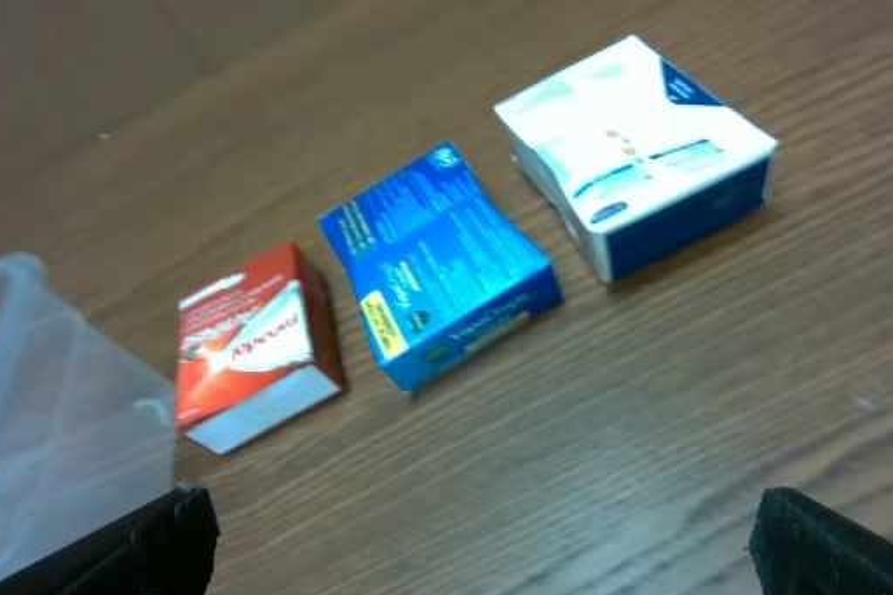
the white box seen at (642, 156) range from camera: 23.2 centimeters
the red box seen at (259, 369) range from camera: 24.8 centimeters
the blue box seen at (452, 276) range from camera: 24.0 centimeters
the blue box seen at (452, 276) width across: 7.4 centimeters
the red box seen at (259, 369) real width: 7.8 centimeters
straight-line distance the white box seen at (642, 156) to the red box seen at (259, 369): 18.7 centimeters
